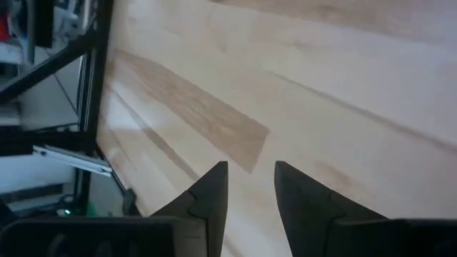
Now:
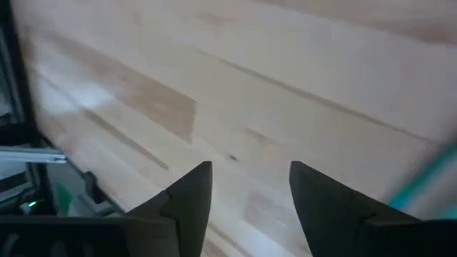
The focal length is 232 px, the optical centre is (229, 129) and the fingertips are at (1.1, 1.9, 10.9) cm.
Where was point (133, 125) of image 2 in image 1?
[192, 148]
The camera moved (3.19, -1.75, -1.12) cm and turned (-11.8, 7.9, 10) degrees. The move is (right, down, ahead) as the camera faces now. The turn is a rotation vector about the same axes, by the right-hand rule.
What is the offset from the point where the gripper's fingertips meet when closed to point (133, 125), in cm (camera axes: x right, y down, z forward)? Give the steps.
Match in image 1: (192, 148)
Lens distortion: small
Corrected for the turn = (192, 148) rotated by (11.8, -7.9, -10) degrees = (158, 109)
Disparity in x = 158 − 133 = 25 px
Pixels from centre = 158 − 229 = -71 px
Depth = (focal length × move right − pixels from centre × move ahead) / disparity = (232 × 3.19 − (-71) × (-1.12)) / 25 = (740.08 − 79.52) / 25 = 660.56 / 25 = 26.4 cm
Right of the camera = (x − centre x) × depth / focal length = (133 − 229) × 26.4 / 232 = -10.9 cm
Down from the camera = (y − centre y) × depth / focal length = (125 − 129) × 26.4 / 232 = -0.5 cm
From the fingertips = (right, down, depth) − fingertips = (-10.9, -0.5, 26.4) − (1.1, 1.9, 10.9) = (-12.0, -2.4, 15.5) cm
Between the fingers? no
